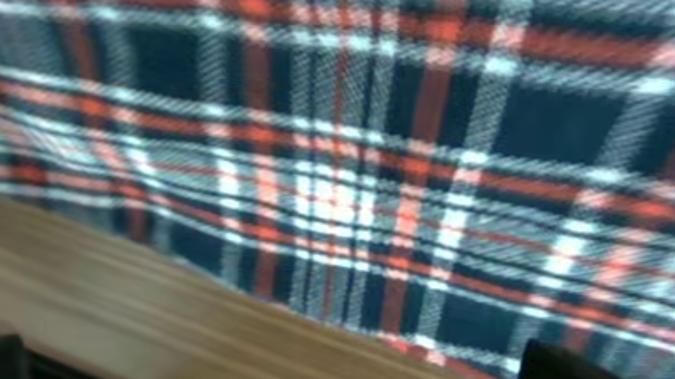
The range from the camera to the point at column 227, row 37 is 4in.
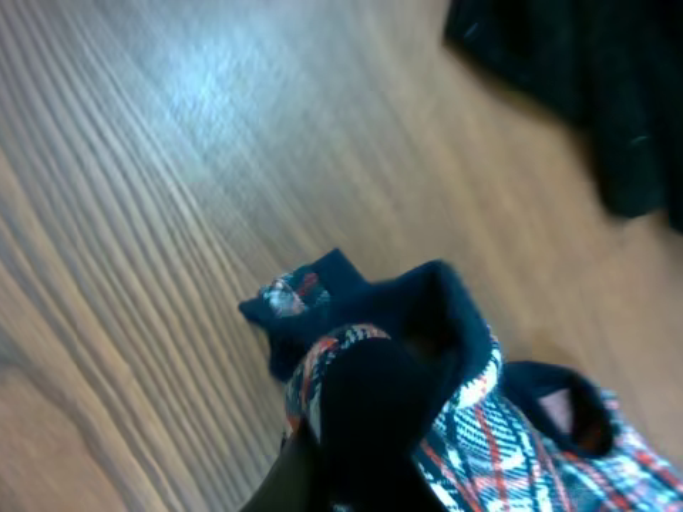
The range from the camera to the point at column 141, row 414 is 9in.
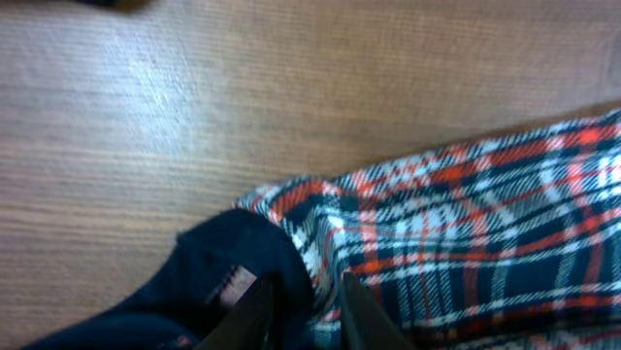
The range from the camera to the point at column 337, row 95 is 5in.
